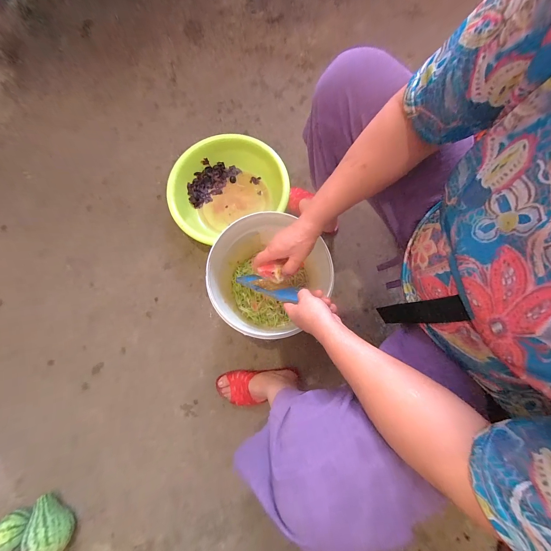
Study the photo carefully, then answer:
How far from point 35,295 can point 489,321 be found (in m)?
1.02

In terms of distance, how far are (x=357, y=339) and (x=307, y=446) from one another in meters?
0.14

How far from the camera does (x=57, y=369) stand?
673mm

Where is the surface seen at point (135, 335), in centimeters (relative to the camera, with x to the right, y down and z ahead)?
(-39.7, 17.0, 69.0)

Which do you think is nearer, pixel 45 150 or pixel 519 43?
pixel 519 43

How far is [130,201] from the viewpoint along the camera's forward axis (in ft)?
2.54

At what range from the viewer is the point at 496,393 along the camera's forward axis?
29.7cm

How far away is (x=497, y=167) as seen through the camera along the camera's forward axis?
0.679 ft

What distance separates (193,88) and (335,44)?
54.7 centimetres

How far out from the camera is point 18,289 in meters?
0.71

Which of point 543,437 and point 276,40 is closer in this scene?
point 543,437

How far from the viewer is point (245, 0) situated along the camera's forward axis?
89.7 cm

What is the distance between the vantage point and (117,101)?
817 millimetres

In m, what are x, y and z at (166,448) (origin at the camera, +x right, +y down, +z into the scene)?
(-0.281, 0.448, 0.628)

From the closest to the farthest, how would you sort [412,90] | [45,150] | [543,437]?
[543,437], [412,90], [45,150]

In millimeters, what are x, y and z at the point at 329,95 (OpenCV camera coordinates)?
(84, -277, 375)

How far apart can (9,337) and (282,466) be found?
0.86 metres

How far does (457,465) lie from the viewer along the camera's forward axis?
20.5 centimetres

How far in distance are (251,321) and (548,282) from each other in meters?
0.58

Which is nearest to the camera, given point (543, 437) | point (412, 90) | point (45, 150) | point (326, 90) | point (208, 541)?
point (543, 437)

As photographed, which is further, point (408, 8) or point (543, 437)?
point (408, 8)

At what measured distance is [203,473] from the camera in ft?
2.00

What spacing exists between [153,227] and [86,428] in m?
0.58
